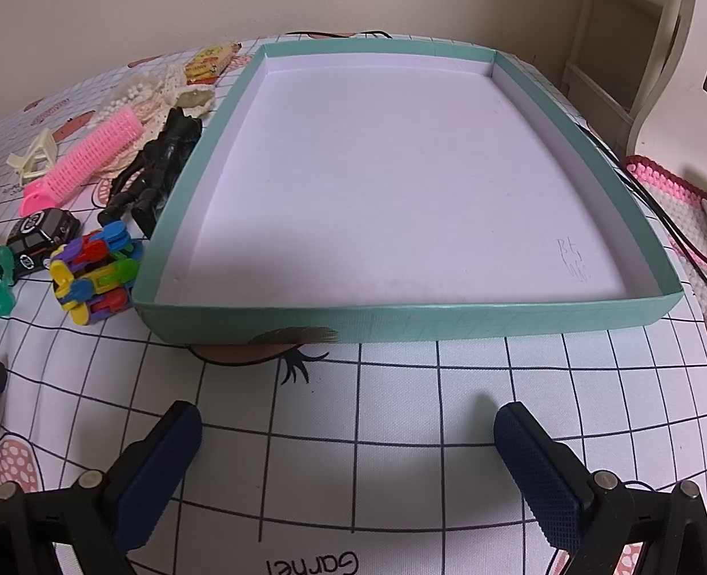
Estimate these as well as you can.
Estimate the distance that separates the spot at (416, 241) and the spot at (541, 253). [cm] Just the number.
6.4
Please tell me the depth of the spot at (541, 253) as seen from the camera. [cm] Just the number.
15.4
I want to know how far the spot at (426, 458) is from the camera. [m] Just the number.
0.103
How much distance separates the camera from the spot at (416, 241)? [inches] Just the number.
6.1
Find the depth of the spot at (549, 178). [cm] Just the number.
19.0
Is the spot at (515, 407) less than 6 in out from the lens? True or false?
True
